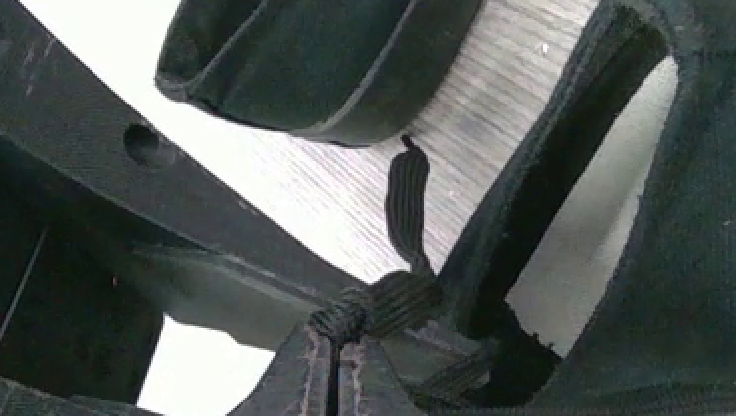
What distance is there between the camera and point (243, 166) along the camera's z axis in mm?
357

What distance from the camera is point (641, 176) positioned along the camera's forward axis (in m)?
0.223

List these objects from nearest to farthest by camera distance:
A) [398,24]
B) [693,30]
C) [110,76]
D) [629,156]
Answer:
[693,30] < [629,156] < [398,24] < [110,76]

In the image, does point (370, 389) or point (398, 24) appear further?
point (398, 24)

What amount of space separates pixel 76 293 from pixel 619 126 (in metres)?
0.142

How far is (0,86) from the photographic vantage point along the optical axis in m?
0.135

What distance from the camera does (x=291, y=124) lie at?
272 mm

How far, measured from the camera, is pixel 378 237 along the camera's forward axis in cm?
29.4

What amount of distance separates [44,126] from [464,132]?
0.153 metres

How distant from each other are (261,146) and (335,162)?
1.86 inches

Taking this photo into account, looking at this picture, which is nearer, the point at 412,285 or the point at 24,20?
the point at 24,20

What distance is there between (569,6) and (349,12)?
6.2cm

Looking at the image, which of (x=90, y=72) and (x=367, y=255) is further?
(x=367, y=255)

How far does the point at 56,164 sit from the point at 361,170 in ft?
0.557

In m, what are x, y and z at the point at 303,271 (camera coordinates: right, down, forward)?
(-0.012, 0.012, 0.157)

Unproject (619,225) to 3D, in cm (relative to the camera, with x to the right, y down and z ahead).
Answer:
(6.6, 0.5, 22.7)

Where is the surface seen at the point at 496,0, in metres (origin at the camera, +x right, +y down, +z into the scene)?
(0.038, -0.062, 0.262)

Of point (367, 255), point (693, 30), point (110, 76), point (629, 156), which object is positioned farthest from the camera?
point (110, 76)

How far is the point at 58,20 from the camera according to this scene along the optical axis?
50.7 cm

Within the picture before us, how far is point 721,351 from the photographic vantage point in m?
0.169

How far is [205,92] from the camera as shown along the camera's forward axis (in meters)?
0.255

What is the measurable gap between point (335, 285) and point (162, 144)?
0.041m

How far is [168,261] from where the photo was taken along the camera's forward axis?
0.519 feet
